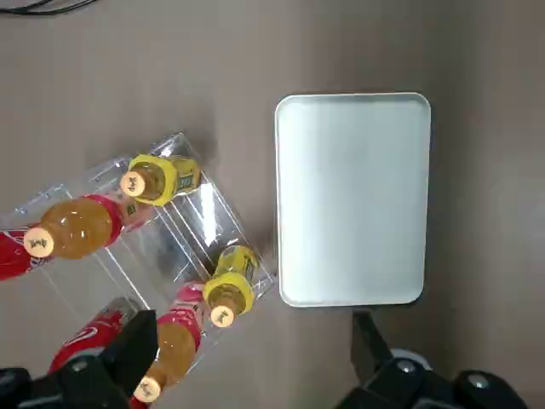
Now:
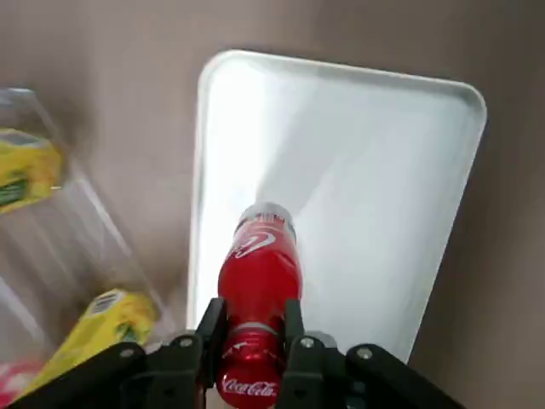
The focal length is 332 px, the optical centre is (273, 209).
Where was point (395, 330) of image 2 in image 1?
[412, 250]
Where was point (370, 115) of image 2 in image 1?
[367, 118]
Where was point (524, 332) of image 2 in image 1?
[496, 239]
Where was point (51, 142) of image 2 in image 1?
[193, 163]
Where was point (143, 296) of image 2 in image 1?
[250, 248]
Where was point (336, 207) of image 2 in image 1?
[358, 174]
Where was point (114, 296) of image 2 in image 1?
[234, 247]
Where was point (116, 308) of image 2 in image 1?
[239, 253]
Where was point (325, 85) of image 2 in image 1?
[339, 107]
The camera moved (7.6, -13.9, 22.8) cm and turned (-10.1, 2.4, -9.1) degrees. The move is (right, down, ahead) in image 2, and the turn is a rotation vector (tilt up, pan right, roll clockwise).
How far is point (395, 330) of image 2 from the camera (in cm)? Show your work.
Same point in image 1: (412, 250)
Lens distortion: small
Corrected for the turn = (412, 250) rotated by (10.1, -2.4, 9.1) degrees = (391, 211)
Disparity in y = 211 - 330 = -119 px
Pixels from centre = 211 - 209 = 2 px
Depth = (focal length * move down - pixels from centre * move ahead) / disparity = (332 * (-13.9) - 2 * 22.8) / (-119) = (-4614.8 - 45.6) / (-119) = -4660.4 / (-119) = 39.2 cm
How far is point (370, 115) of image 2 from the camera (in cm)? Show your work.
Same point in image 1: (367, 118)
Lens distortion: small
Corrected for the turn = (367, 118) rotated by (10.1, -2.4, 9.1) degrees = (376, 69)
Disparity in y = 69 - 115 = -46 px
Pixels from centre = 69 - 209 = -140 px
Depth = (focal length * move down - pixels from centre * move ahead) / disparity = (332 * (-13.9) - (-140) * 22.8) / (-46) = (-4614.8 - (-3192)) / (-46) = -1422.8 / (-46) = 30.9 cm
